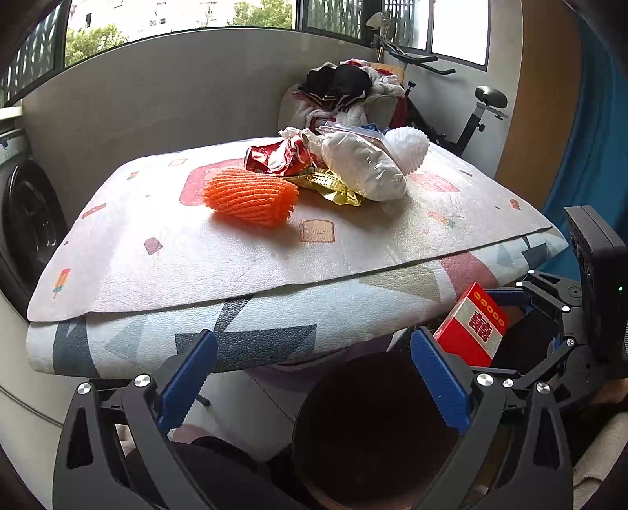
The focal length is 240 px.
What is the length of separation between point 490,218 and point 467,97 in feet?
4.689

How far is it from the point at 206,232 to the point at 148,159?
44.5cm

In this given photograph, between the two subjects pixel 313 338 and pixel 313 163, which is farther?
pixel 313 163

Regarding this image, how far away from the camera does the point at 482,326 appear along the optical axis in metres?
0.161

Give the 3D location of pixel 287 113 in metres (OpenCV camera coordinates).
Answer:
(-0.138, -0.816, 1.156)

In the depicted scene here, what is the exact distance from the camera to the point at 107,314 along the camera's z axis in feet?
0.569

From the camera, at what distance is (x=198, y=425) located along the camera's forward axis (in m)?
0.481

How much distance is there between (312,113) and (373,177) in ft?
3.459

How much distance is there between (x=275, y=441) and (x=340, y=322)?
1.682 ft

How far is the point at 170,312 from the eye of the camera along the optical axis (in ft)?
0.609

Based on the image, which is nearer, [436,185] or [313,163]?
[313,163]

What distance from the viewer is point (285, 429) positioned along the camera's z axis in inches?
20.01

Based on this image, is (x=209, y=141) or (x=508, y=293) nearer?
(x=508, y=293)

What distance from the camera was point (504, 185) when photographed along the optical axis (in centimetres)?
80.0

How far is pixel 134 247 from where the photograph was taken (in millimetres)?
241

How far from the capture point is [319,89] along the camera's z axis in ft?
3.357

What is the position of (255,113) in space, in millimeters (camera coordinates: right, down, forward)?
(-317, -820, 1135)

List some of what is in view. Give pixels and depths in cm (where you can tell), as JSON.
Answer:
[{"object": "patterned table mat", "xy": [196, 267], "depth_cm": 22.4}, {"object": "carton", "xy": [471, 326], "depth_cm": 16.0}, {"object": "white plastic bag", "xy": [361, 169], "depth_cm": 25.0}, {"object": "orange foam net", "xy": [251, 200]}, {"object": "gold wrapper", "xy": [334, 186], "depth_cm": 30.6}, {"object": "crumpled red wrapper", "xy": [279, 157], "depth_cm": 33.3}]
